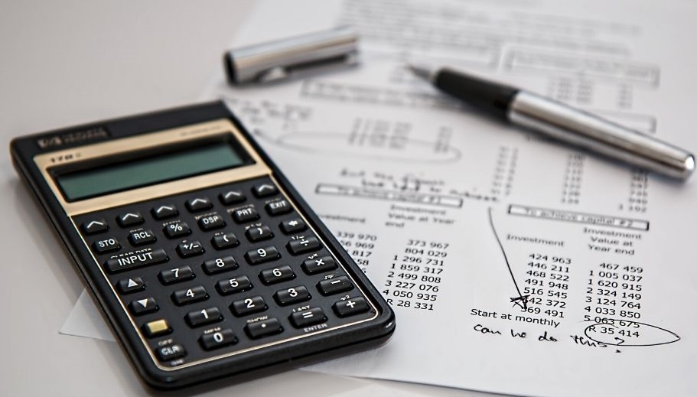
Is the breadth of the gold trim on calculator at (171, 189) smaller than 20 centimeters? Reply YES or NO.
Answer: YES
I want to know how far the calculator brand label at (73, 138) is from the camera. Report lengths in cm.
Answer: ~48.2 centimeters
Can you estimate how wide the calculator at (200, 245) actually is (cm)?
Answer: ~7.9 centimeters
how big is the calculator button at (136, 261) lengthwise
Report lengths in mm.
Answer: ~20 millimeters
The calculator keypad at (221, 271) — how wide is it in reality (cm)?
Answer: ~5.6 centimeters
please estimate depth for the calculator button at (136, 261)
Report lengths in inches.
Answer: ~16.9 inches
